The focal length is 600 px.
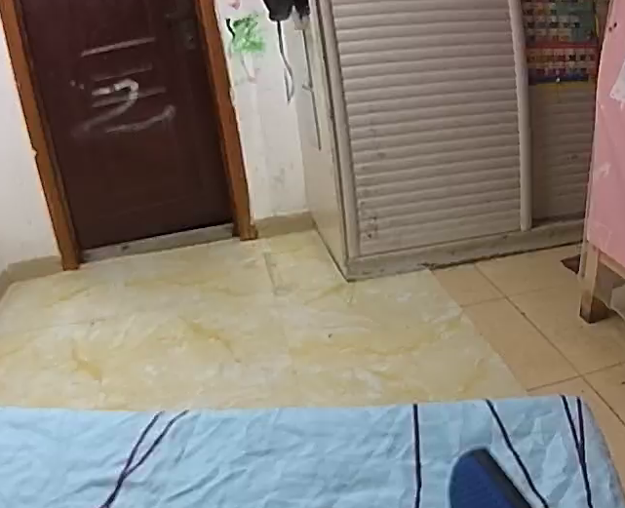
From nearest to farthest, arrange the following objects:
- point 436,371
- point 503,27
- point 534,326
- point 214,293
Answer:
point 436,371
point 534,326
point 503,27
point 214,293

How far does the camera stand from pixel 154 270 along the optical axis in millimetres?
2481

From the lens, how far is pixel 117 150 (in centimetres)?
253.3

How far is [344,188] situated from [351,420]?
5.853 feet

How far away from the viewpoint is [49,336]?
2032 millimetres

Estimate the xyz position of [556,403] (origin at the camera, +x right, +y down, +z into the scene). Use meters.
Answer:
(0.153, 0.088, 0.341)

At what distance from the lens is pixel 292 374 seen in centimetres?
170.3

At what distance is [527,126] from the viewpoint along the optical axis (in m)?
2.130

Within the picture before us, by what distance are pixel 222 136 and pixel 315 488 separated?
2.366m

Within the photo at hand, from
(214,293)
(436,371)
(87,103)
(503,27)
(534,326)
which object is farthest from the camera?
(87,103)

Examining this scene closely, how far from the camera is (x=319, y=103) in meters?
2.069

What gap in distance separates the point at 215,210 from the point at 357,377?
1321mm

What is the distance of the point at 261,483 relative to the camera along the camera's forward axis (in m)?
0.304

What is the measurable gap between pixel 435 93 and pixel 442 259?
620 mm

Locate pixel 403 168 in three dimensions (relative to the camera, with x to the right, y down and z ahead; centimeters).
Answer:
(32.5, -30.2, 210.1)

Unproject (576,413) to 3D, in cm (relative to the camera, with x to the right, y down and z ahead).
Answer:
(16.3, 9.2, 33.0)

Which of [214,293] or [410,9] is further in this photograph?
[214,293]

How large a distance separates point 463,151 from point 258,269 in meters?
0.926

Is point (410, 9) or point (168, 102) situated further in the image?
point (168, 102)

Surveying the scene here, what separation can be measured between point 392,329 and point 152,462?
1603 mm

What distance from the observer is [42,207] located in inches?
98.46

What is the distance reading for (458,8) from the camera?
1924 mm

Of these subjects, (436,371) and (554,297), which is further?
(554,297)
